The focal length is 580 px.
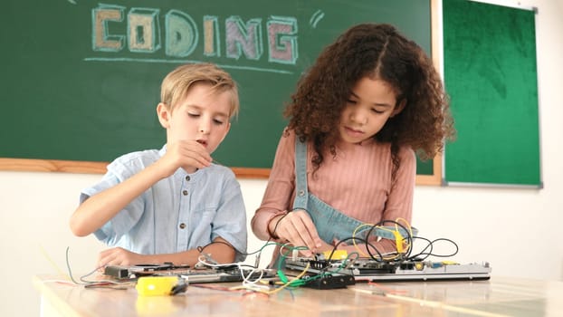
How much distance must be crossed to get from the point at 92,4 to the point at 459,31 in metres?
2.04

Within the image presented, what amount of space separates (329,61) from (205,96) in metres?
0.37

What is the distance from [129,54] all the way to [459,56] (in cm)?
188

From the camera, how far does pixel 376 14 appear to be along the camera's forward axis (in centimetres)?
314

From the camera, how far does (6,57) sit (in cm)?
237

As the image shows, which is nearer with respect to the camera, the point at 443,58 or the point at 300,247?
the point at 300,247

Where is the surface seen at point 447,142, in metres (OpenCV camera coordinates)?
(0.93, -0.09, 3.24)

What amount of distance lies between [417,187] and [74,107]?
1824 millimetres

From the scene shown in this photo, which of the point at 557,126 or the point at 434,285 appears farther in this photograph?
the point at 557,126

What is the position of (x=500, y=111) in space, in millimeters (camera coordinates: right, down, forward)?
(1309, -279, 3449)

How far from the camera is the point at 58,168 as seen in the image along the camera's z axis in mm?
2408

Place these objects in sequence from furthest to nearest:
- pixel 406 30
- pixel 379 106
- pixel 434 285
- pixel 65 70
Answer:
pixel 406 30 → pixel 65 70 → pixel 379 106 → pixel 434 285

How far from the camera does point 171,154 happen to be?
1335 millimetres

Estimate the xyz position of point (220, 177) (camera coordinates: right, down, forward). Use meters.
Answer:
(-0.17, 0.05, 1.61)

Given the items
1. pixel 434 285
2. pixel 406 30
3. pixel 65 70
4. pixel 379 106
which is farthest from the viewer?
pixel 406 30

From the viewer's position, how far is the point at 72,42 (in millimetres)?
2473

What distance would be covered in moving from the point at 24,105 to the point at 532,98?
285 centimetres

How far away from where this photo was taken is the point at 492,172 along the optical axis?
11.2ft

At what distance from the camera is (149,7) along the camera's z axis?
2619 millimetres

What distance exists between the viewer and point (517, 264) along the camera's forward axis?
3.44 m

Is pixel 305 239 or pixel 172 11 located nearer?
pixel 305 239

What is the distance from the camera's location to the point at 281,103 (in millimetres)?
2848

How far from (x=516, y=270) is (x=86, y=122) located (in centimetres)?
256
